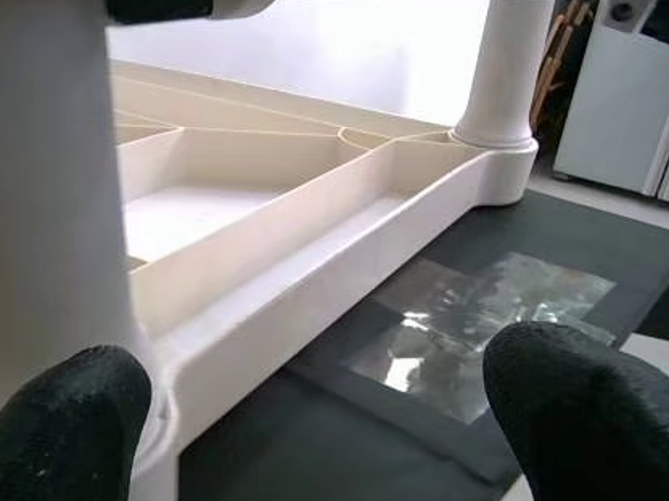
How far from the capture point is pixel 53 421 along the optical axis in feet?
0.227

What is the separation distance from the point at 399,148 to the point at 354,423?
9.67 inches

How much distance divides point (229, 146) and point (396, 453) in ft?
0.891

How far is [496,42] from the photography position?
43.0 cm

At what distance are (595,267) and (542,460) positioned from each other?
0.353 meters

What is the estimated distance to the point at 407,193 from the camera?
467 millimetres

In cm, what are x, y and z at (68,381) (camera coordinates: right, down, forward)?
(-3.3, 1.6, 8.0)

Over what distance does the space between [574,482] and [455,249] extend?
341mm

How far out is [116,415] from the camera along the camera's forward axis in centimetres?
8.4

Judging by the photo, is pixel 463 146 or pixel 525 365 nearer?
pixel 525 365

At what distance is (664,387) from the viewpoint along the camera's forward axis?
7.4cm

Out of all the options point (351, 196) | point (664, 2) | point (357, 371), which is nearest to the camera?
point (664, 2)

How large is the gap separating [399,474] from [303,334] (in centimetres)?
7.8

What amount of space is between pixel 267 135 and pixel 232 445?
26.3 centimetres

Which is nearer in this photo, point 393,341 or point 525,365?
point 525,365

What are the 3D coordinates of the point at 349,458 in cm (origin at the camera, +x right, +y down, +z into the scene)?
(0.6, 7.7, 24.2)

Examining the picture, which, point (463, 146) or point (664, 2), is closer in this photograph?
point (664, 2)

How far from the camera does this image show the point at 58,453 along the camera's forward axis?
0.217 ft

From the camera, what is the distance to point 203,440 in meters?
0.236

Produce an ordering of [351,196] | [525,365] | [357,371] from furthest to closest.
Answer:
[351,196] > [357,371] > [525,365]

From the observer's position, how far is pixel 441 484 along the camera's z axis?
9.34 inches

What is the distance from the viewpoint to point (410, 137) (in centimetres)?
46.4

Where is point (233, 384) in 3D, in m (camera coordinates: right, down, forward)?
(-0.038, 0.051, 0.248)
